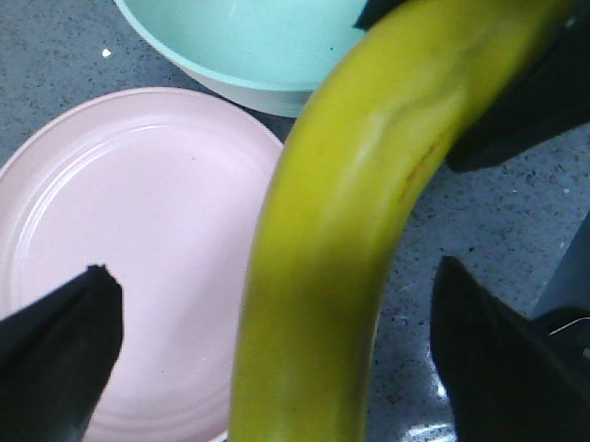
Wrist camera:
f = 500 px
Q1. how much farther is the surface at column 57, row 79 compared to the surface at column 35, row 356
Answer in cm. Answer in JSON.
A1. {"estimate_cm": 25.3}

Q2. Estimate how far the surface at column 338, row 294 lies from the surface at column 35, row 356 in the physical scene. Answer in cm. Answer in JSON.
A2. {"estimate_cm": 6.4}

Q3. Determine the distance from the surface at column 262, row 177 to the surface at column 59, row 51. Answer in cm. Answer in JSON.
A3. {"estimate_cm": 17.5}

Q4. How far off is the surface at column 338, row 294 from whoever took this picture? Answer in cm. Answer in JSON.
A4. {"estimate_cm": 11.7}

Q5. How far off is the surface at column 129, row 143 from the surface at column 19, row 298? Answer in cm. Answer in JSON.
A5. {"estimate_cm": 10.7}

